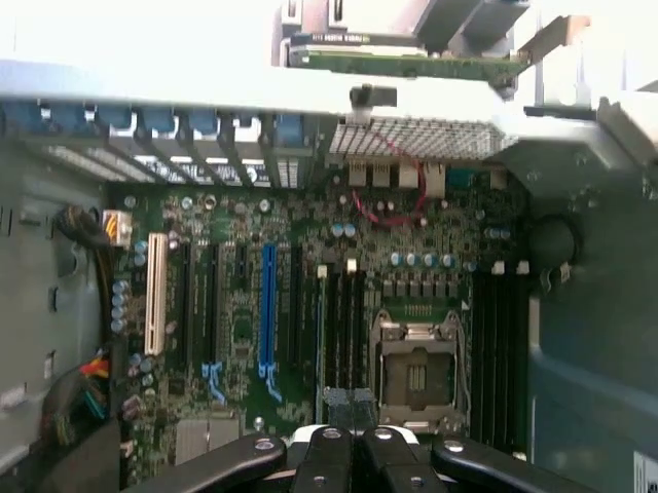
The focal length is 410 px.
depth order the motherboard at (x=257, y=309) vs pixel (x=596, y=216) - farther ... The motherboard at (x=257, y=309).
the empty processor socket at (x=415, y=374) z-depth ... 31.6 cm.
pixel (x=221, y=37) camera depth ... 32.0 cm.
spatial distance the motherboard at (x=257, y=309) to the empty processor socket at (x=415, y=374) ... 13.3 cm.
